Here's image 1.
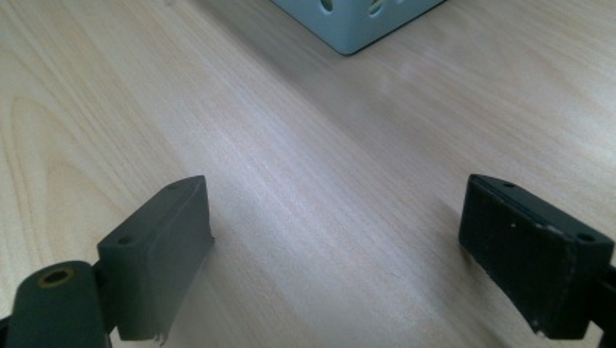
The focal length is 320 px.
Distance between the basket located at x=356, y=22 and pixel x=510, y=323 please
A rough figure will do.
0.12 m
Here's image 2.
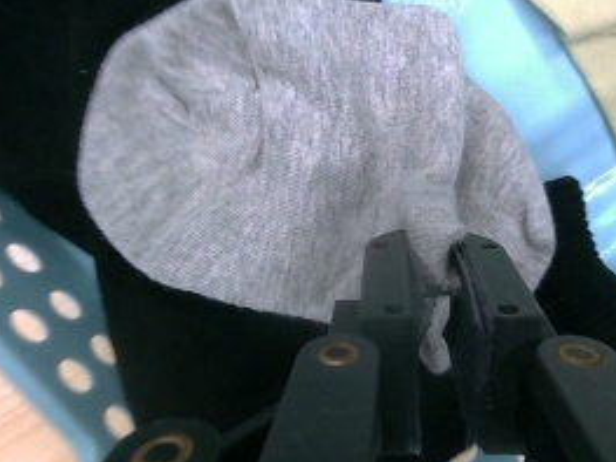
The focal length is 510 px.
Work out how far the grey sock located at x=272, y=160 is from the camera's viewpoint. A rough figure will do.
0.12 m
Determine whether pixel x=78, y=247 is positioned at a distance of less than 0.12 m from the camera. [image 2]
no
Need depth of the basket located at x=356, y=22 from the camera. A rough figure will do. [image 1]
0.13 m
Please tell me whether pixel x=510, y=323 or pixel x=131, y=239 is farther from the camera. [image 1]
pixel x=510, y=323
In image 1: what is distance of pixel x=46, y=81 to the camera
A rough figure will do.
0.14 m
